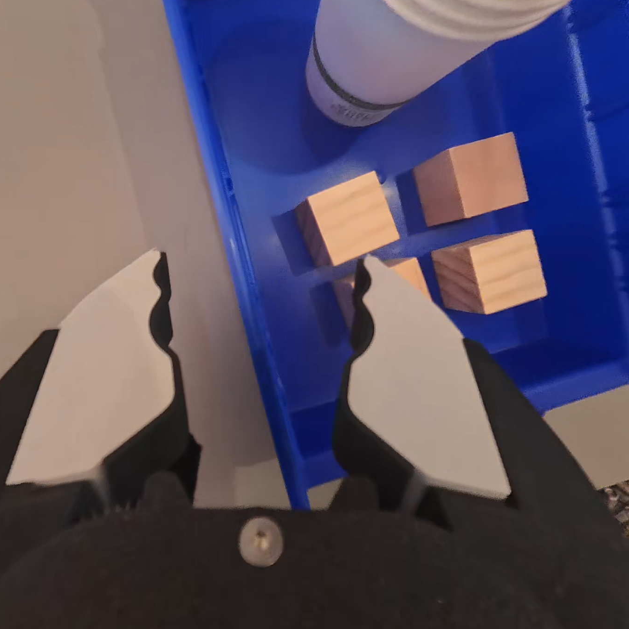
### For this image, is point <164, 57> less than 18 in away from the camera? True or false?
True.

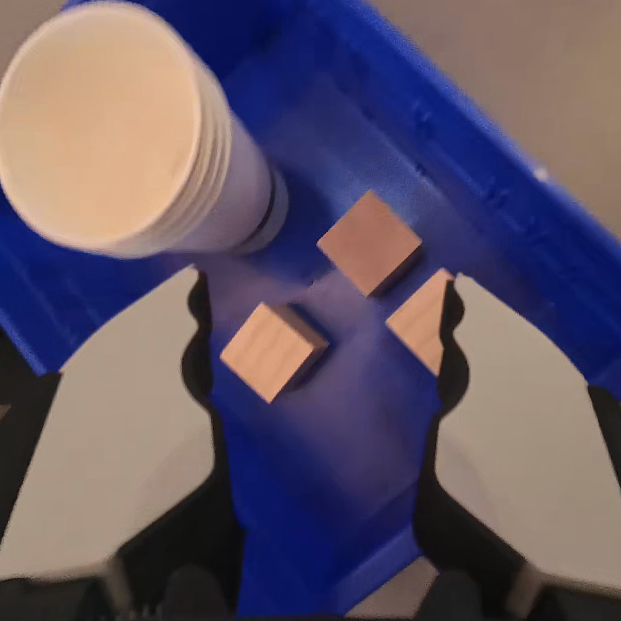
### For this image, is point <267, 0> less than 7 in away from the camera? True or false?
False.

